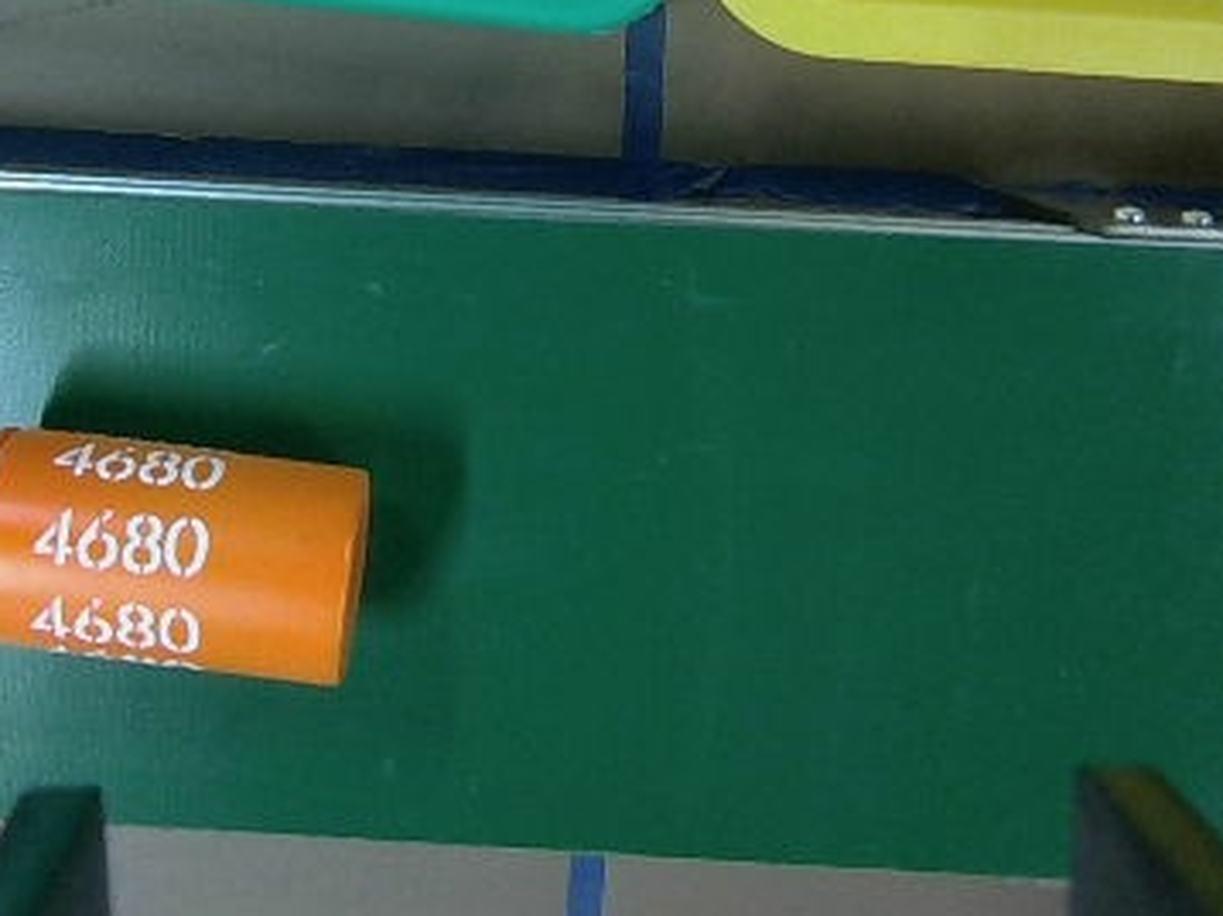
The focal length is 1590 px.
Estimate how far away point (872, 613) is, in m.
0.350
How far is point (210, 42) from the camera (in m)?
0.408
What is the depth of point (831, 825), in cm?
35.8
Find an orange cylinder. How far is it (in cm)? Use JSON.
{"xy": [117, 548], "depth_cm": 32.3}
